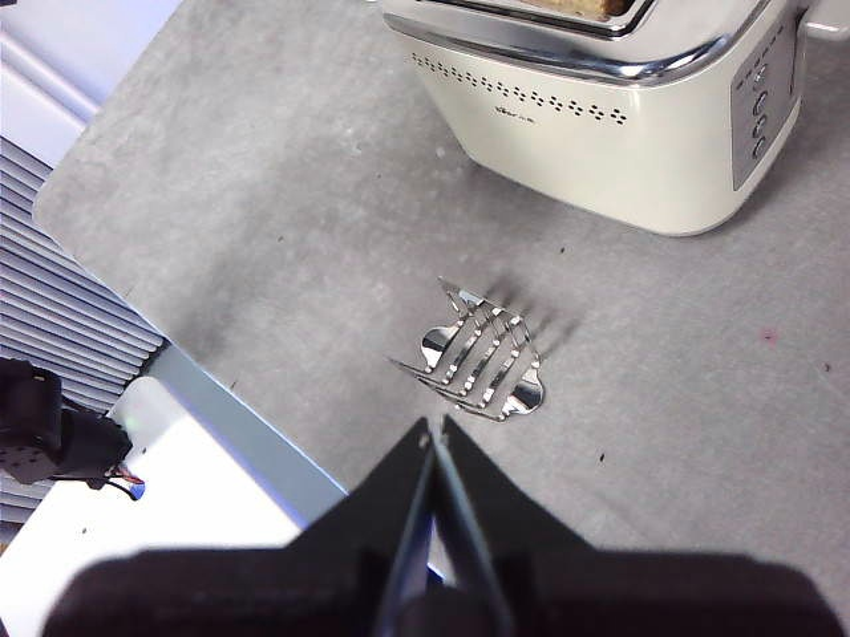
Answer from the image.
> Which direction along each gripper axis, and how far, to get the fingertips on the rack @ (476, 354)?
right 0.032 m, down 0.126 m, forward 0.322 m
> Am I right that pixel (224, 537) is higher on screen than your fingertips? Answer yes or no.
no
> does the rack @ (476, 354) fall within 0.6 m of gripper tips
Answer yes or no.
yes
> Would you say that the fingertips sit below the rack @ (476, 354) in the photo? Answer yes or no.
yes
